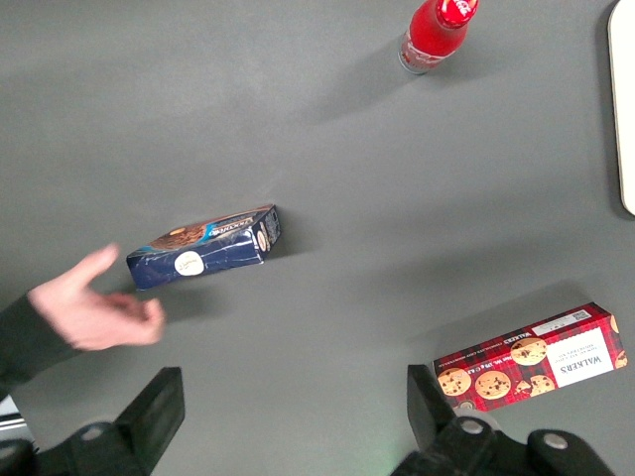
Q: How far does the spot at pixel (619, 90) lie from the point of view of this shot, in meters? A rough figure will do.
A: 0.43 meters
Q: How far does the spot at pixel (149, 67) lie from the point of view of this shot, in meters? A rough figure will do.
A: 0.46 meters
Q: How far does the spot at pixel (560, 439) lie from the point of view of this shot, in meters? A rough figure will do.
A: 0.09 meters
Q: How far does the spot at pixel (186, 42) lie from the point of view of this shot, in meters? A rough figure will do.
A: 0.44 meters
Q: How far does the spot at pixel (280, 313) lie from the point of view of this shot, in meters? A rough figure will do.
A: 0.54 meters
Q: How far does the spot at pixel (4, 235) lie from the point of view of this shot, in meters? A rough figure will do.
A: 0.52 meters
